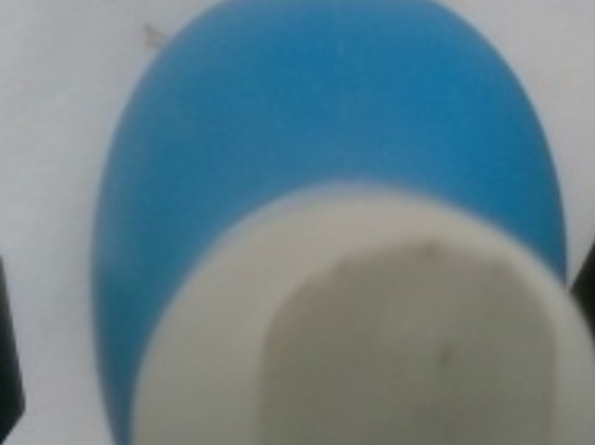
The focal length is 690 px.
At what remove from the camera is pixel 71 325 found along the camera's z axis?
235 millimetres

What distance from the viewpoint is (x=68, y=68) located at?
0.728 feet

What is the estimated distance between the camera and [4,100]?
223mm

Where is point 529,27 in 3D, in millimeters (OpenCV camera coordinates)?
(75, -63, 228)

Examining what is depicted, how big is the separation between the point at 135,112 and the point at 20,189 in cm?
4.8

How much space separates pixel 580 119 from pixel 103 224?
16.1cm

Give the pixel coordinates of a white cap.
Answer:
[377,433]

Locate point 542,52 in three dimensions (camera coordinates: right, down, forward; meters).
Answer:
(0.080, -0.055, 0.229)

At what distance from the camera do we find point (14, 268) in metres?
0.231

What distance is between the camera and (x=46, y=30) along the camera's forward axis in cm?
22.0

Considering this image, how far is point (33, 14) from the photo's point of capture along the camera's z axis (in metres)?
0.219

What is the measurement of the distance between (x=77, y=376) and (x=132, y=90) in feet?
0.330

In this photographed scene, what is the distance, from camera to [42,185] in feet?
0.747

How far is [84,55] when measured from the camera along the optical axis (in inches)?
8.73

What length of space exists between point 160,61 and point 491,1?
10.7cm
